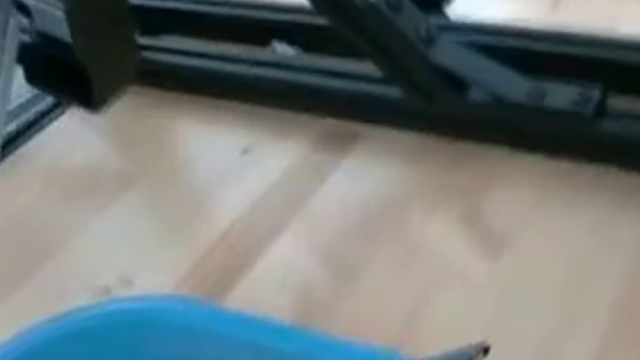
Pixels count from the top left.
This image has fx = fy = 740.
the surface at (406, 121) depth estimate (centimeters): 34.8
distance from the surface at (167, 272) to the surface at (167, 48) (centimeters): 16.8
est. distance the surface at (406, 121) to the surface at (595, 233) (centimeters): 10.9
depth of the surface at (167, 272) (centimeters): 31.3
depth reading for the surface at (67, 174) (centimeters): 39.0
nearest pick (the surface at (167, 48), the surface at (470, 174)): surface at (470, 174)
